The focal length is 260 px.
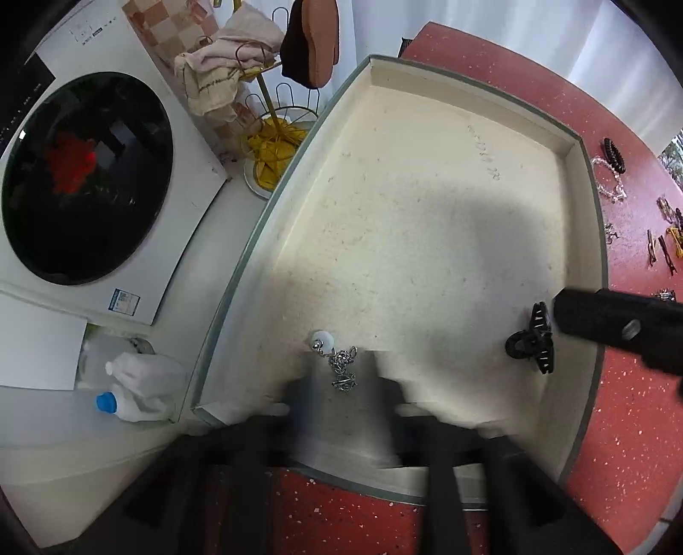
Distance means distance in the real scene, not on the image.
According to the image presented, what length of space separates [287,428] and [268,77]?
3.087 feet

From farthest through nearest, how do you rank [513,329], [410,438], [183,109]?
[183,109]
[513,329]
[410,438]

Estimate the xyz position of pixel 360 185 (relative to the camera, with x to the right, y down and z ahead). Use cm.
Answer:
(1.0, -6.9, 16.1)

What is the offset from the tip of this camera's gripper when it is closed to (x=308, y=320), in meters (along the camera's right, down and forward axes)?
(-0.019, -0.019, 0.012)

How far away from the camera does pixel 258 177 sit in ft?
2.62

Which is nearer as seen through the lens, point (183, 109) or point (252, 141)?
point (183, 109)

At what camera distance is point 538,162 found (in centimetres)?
16.0

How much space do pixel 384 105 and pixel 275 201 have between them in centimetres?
14.0

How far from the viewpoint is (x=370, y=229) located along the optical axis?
0.15 metres

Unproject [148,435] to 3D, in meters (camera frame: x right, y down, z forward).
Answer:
(-0.590, 0.431, 0.541)

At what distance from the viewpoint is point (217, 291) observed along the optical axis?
0.75 meters

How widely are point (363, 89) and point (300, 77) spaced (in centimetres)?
36.9

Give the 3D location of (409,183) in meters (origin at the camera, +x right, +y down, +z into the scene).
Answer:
(0.043, -0.071, 0.159)

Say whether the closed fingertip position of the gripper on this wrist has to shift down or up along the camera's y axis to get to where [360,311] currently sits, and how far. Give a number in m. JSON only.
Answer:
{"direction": "up", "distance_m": 0.024}

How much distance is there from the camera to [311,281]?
5.81 inches

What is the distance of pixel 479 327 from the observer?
0.13m

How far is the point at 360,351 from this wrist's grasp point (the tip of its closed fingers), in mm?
11

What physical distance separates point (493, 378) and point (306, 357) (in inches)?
4.19

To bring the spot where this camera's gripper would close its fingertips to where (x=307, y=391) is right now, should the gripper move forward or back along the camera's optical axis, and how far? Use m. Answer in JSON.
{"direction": "back", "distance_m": 0.035}

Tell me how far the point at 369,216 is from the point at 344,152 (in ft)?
0.19

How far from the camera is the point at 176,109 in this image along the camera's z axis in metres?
0.45

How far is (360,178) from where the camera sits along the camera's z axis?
16.2 cm

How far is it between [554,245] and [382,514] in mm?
212

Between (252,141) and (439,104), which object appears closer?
(439,104)

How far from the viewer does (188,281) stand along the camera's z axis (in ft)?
2.48

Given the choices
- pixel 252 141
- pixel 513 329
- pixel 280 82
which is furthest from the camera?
pixel 252 141

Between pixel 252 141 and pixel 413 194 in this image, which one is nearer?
pixel 413 194
